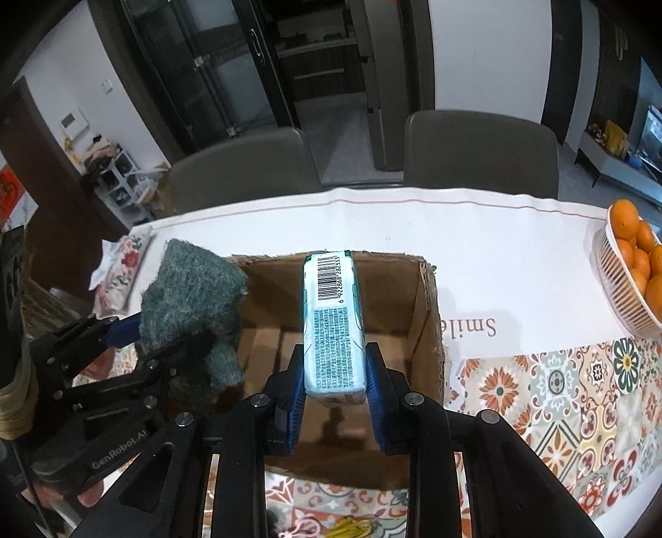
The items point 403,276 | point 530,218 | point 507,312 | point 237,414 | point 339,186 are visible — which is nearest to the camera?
point 237,414

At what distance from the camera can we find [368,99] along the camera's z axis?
114.2 cm

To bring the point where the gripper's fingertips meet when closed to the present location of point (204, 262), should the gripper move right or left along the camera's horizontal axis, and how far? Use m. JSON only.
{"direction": "left", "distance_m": 0.073}

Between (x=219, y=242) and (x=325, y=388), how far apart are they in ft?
1.416

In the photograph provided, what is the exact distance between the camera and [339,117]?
2210 millimetres

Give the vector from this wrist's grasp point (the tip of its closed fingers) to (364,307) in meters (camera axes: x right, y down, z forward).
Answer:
(0.027, -0.015, 0.110)

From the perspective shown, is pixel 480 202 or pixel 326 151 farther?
pixel 326 151

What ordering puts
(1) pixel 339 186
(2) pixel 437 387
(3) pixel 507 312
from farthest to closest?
1. (1) pixel 339 186
2. (3) pixel 507 312
3. (2) pixel 437 387

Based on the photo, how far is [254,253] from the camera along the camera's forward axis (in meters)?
0.412

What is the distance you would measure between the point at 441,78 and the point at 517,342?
112.5 centimetres

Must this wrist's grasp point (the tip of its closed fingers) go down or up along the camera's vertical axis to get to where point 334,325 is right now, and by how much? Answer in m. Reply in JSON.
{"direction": "up", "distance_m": 0.019}

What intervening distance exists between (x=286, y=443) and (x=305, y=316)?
0.059m

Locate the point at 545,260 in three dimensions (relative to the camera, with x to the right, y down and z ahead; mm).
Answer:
(334, -39, 300)

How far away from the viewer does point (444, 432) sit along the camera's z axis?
61mm

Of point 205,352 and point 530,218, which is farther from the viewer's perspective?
point 530,218

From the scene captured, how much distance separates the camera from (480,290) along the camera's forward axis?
0.304 m

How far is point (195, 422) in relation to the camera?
64 mm

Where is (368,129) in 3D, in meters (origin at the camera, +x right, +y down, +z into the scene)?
(0.299, -1.391, 1.962)

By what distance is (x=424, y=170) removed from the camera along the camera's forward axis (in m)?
0.429

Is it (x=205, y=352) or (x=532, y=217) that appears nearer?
(x=205, y=352)

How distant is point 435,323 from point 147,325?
179 millimetres

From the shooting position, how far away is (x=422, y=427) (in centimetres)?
6.4

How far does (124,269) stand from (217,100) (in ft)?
3.847

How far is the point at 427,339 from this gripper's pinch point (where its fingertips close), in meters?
0.073

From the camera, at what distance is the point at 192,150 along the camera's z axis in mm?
1347

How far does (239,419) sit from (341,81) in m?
3.254

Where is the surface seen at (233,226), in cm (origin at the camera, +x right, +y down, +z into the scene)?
(-19.9, -11.4, 46.2)
